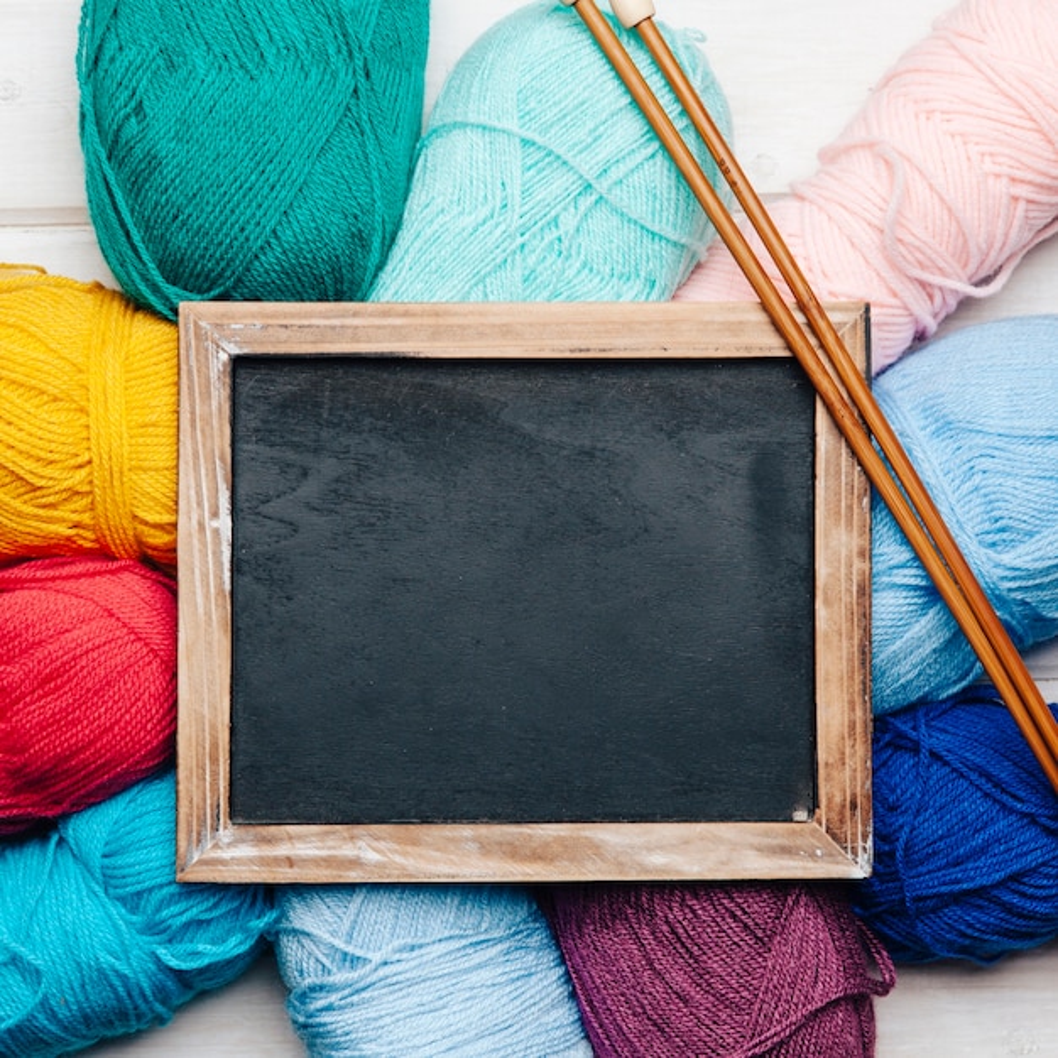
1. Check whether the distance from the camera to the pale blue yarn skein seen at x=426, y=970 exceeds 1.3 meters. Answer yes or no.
No
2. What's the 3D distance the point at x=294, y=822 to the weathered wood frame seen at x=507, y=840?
0.061 meters
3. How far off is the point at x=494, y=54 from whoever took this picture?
0.516 meters
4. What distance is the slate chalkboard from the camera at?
0.513 meters
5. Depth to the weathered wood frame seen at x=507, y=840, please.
0.511 meters
